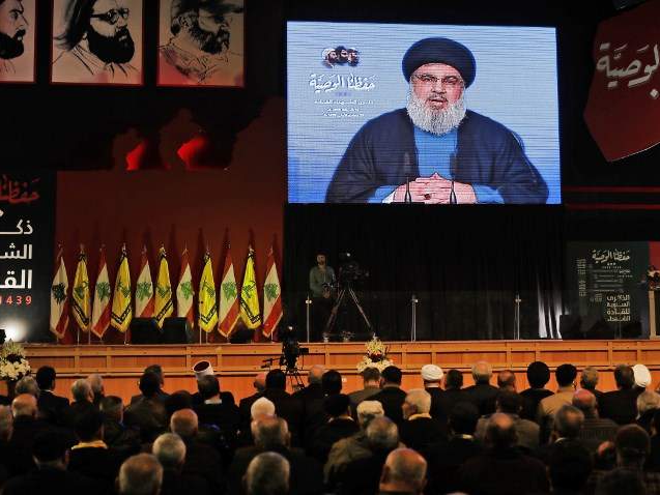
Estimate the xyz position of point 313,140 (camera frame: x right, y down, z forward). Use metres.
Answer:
(-0.24, -1.56, 13.15)

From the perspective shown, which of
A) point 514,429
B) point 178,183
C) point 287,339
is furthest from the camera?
point 178,183

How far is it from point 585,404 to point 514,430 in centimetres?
168

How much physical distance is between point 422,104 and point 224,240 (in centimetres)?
356

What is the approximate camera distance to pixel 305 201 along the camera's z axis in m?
13.1

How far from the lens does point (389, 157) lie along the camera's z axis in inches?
523

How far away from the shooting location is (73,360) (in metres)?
10.4

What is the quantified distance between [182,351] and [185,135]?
3972 millimetres

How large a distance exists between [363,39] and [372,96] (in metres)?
0.87

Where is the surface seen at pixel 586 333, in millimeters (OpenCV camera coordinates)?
(3404, 1146, 11982)

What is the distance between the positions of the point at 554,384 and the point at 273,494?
8187 millimetres

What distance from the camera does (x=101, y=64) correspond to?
43.1 feet

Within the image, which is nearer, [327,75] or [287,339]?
[287,339]

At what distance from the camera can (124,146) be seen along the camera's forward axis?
13.1 m

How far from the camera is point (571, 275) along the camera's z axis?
13.6m

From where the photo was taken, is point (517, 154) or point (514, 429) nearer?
point (514, 429)

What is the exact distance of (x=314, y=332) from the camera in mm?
12649

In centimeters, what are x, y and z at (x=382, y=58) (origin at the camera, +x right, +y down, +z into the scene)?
(78, -279, 1337)

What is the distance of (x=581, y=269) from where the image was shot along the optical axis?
13592mm

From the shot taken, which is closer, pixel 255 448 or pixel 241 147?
pixel 255 448

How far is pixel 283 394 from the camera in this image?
6082 mm

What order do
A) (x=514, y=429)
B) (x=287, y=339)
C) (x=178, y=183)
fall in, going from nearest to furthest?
(x=514, y=429), (x=287, y=339), (x=178, y=183)

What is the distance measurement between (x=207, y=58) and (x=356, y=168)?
8.92ft
